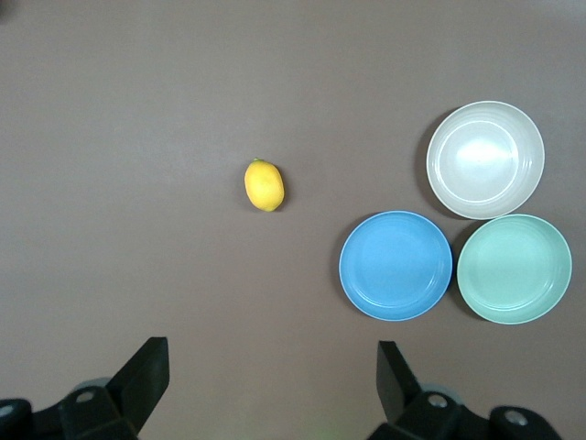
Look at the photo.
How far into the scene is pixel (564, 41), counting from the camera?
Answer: 59.1 cm
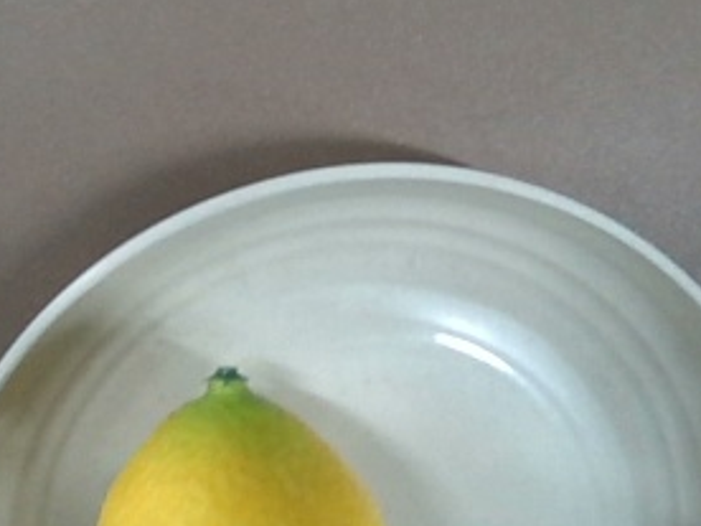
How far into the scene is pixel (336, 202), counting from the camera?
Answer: 20.4 cm
